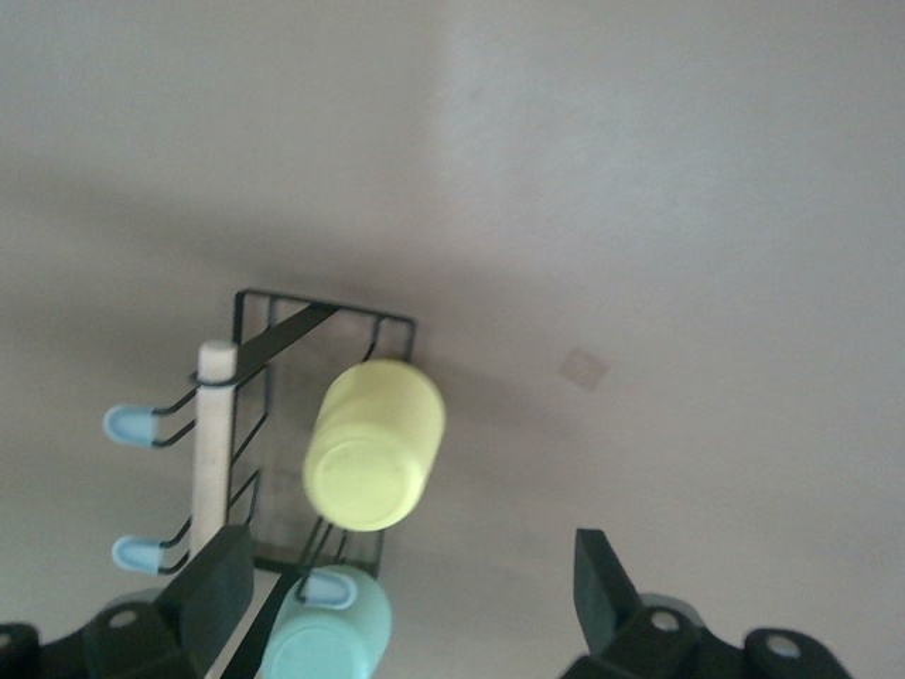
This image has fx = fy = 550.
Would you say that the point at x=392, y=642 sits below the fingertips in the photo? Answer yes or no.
yes

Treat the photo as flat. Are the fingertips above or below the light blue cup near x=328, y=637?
above

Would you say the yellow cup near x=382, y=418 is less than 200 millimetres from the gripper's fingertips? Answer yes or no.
yes

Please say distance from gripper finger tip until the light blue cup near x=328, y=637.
15.9 centimetres

